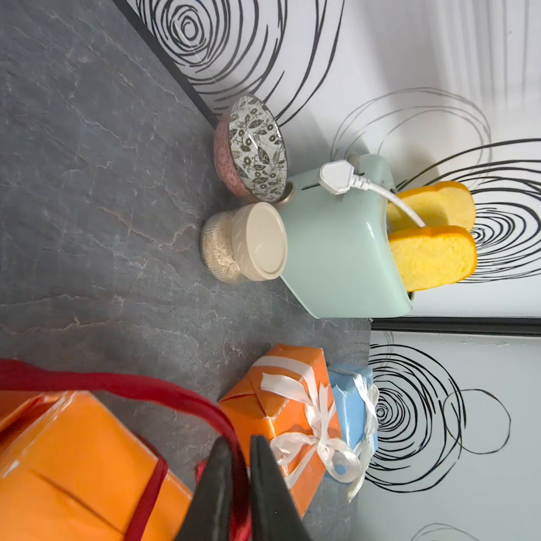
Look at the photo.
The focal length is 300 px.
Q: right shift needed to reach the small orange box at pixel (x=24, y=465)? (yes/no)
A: No.
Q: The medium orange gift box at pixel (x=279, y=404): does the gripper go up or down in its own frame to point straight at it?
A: Down.
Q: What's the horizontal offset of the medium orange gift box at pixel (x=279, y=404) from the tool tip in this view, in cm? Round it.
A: Right 4 centimetres.
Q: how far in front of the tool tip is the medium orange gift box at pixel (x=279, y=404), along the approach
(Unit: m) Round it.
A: 0.16 metres.
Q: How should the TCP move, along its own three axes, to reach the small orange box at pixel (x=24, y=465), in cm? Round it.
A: Left 9 centimetres, then down 3 centimetres, then forward 1 centimetre.
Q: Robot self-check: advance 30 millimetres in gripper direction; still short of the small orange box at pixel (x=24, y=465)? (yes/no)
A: No.
